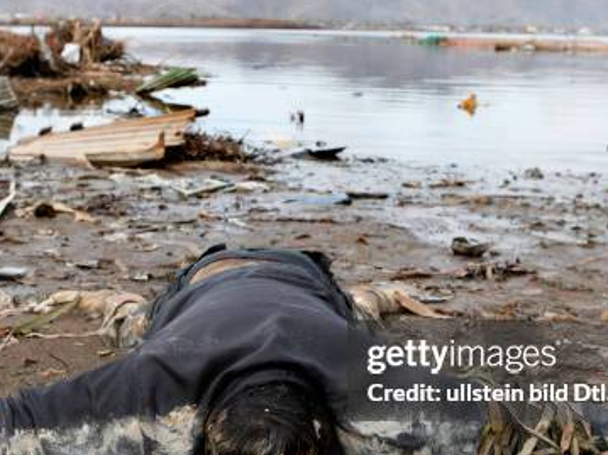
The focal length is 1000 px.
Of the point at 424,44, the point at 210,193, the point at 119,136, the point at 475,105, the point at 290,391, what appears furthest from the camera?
the point at 424,44

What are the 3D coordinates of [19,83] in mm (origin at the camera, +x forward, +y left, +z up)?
(24307, 6947, 3518)

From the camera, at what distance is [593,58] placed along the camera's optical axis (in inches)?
1973

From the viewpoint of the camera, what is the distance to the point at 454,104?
2092 cm

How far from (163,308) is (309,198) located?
18.2ft

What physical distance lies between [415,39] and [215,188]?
65974 mm

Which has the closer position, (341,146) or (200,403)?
(200,403)

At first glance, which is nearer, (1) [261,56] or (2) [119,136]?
(2) [119,136]

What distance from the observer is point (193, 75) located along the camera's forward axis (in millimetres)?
21868

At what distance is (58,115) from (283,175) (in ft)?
27.6

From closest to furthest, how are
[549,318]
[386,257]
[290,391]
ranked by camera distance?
[290,391]
[549,318]
[386,257]

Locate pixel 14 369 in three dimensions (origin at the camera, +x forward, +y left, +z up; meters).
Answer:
(4.75, 1.39, -0.68)

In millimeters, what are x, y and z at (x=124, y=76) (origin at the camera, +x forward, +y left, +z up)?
(27181, 4878, 4094)

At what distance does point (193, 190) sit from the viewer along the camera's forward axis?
1017cm

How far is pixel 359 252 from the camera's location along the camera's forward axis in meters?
7.69

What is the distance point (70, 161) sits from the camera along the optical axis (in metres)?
12.0

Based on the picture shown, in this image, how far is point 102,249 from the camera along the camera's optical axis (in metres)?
7.53

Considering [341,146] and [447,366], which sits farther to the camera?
[341,146]

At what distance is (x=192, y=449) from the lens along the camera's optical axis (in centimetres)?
339

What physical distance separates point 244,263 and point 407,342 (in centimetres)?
87

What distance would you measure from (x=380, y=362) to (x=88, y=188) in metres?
7.24

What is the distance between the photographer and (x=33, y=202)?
922cm

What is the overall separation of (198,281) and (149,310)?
0.60 meters
